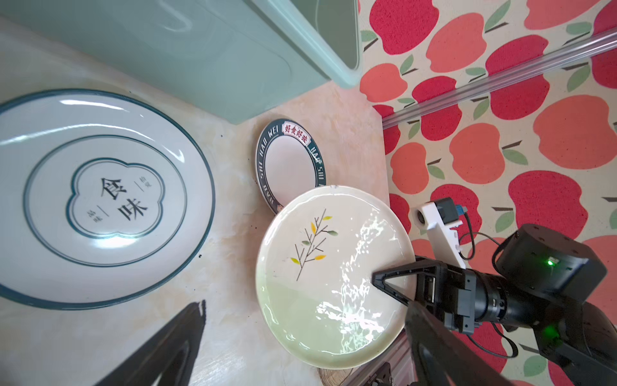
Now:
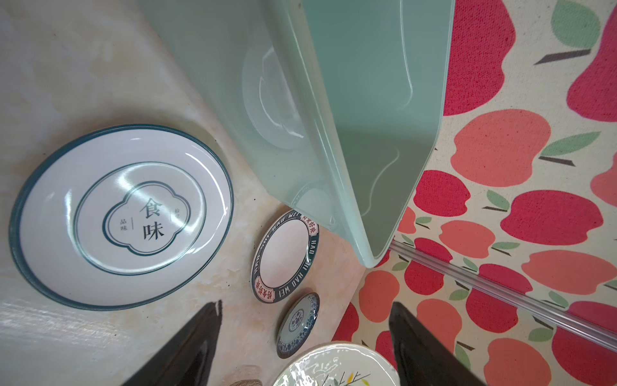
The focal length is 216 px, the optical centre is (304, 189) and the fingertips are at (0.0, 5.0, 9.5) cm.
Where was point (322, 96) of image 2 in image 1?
out of view
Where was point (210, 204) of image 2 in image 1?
[174, 158]
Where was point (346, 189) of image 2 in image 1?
out of view
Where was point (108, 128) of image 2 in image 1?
out of view
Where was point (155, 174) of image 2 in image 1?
[88, 151]
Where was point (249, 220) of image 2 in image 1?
[230, 158]
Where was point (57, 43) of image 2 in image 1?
out of view
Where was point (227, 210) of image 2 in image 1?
[195, 154]
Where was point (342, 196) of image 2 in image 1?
out of view
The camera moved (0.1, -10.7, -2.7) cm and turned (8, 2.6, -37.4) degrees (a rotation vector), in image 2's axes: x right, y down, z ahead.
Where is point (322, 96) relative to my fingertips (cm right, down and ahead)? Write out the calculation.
In image 1: out of view, so can't triangulate
Estimated depth ≈ 11.5 cm
Right of the camera ≈ 1.0 cm
Down from the camera ≈ -4.6 cm
Offset = (right, down, depth) - fingertips = (1.0, -4.6, 11.5) - (0.0, 5.0, 9.5) = (1.0, -9.6, 2.0) cm
If I closed now, would that point be between the fingertips? no
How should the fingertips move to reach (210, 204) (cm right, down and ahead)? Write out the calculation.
In image 1: (174, 158)
Lens distortion: small
Without the rotation = (174, 158) rotated by (-8, -2.6, 37.4) degrees = (202, 111)
Disparity in y = 111 - 204 = -93 px
Pixels from centre = 111 - 189 = -78 px
Depth = (focal length · move down - pixels from centre · move ahead) / disparity = (216 · (-10.7) - (-78) · (-2.7)) / (-93) = (-2311.2 - 210.6) / (-93) = -2521.8 / (-93) = 27.1 cm
Right of the camera = (x - centre x) · depth / focal length = (210 - 304) · 27.1 / 216 = -11.8 cm
Down from the camera = (y - centre y) · depth / focal length = (204 - 189) · 27.1 / 216 = 1.9 cm
Offset = (right, down, depth) - fingertips = (-11.8, 1.9, 27.1) - (0.0, 5.0, 9.5) = (-11.8, -3.1, 17.6) cm
If I closed now, would that point be between the fingertips? no
